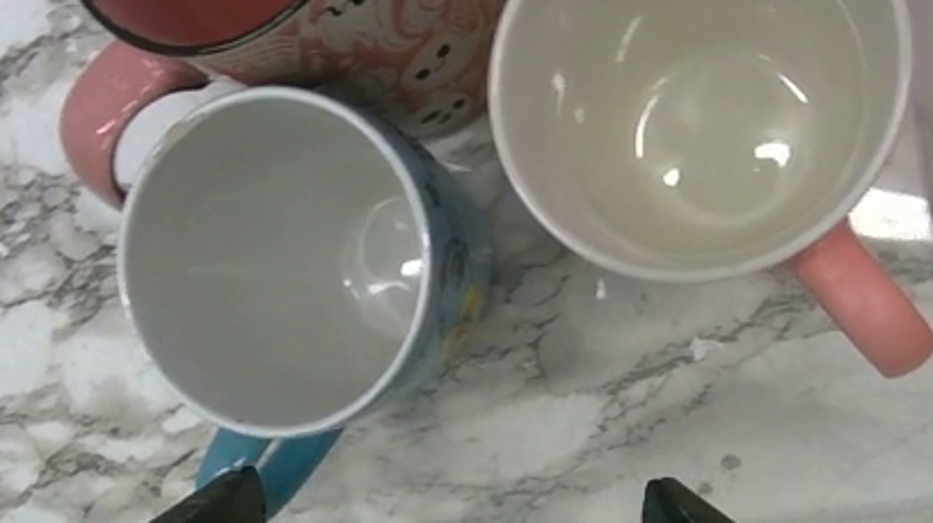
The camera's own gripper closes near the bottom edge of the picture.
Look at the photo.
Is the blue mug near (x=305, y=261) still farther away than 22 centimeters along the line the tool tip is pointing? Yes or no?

no

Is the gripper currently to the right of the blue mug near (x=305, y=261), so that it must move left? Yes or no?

yes

